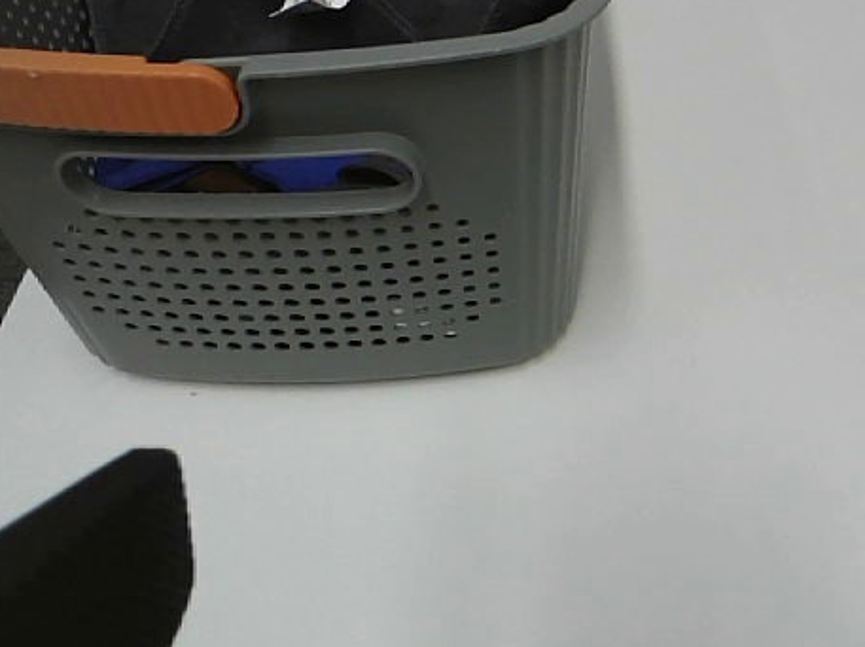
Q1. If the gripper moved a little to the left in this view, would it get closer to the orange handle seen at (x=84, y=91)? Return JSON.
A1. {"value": "yes"}

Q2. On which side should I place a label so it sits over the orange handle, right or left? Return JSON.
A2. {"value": "left"}

